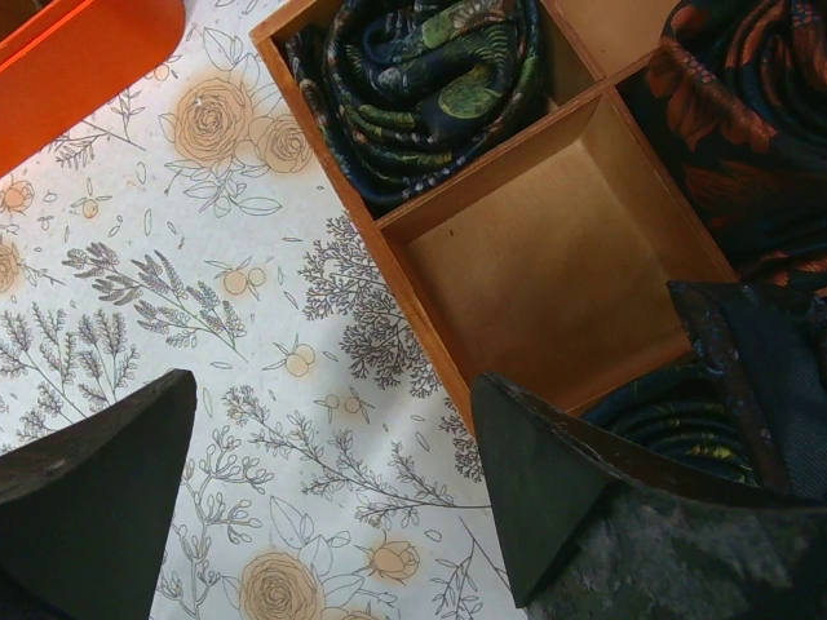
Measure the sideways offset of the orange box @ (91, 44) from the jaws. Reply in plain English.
Seen from the wrist camera, the orange box @ (91, 44) is offset from the fingertips by 10.5cm left.

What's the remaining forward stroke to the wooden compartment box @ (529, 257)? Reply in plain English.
The axial distance from the jaws to the wooden compartment box @ (529, 257) is 7.8cm.

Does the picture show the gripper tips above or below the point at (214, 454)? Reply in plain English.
The gripper tips appear above the point at (214, 454) in the picture.

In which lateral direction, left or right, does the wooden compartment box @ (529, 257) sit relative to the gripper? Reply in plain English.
With respect to the fingers, the wooden compartment box @ (529, 257) is located on the right.

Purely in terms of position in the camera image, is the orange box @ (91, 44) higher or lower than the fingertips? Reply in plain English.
In the camera image, the orange box @ (91, 44) appears higher than the fingertips.

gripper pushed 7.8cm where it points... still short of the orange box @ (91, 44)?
yes

